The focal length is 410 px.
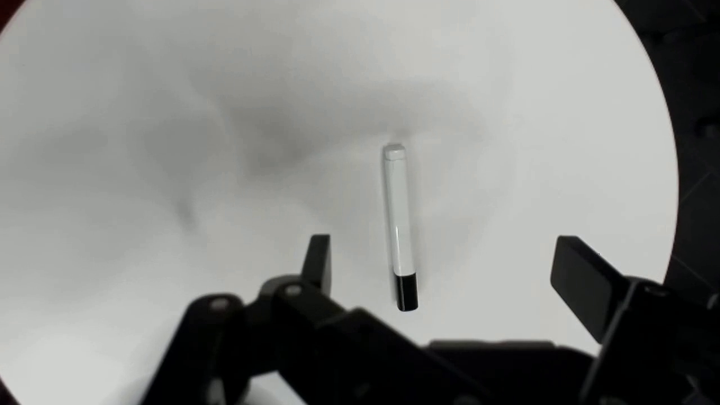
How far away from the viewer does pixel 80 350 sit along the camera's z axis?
344 millimetres

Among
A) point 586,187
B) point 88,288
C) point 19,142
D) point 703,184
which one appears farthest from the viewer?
point 703,184

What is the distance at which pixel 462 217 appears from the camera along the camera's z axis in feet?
1.15

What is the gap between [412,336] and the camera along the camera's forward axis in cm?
38.6

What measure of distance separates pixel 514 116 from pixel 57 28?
12.86 inches

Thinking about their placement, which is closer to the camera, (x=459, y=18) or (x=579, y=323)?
(x=459, y=18)

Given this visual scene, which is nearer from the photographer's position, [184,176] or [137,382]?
[184,176]

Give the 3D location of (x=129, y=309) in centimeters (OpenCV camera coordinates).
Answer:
(-19.1, 8.6, 33.8)

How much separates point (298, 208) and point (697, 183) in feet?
5.30

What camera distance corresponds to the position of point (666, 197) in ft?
1.21

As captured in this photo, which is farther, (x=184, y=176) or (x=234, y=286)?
(x=234, y=286)

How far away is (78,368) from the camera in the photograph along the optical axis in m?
0.35

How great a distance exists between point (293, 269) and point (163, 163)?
0.424ft

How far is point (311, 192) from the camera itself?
32.5cm

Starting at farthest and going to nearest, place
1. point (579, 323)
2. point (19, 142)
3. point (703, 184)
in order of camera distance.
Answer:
point (703, 184) > point (579, 323) > point (19, 142)

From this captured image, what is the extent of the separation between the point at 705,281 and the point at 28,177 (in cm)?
200.7

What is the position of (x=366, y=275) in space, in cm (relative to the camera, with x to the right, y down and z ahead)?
(0.3, 6.1, 35.7)

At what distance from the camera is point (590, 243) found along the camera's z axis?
1.235ft

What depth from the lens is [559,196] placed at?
0.36m

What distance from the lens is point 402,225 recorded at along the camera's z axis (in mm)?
324

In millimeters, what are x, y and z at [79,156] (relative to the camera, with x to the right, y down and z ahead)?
(-202, -34, 293)

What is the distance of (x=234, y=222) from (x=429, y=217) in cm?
15.9

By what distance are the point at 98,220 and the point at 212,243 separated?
8.3 cm
